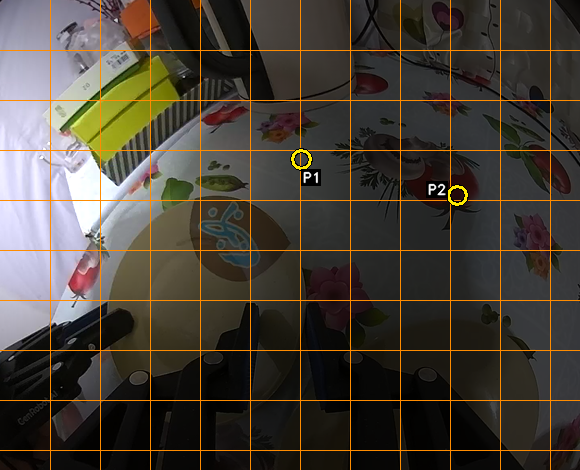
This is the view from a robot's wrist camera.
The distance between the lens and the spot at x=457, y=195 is 0.147 m.
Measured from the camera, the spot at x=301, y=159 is 0.193 m away.
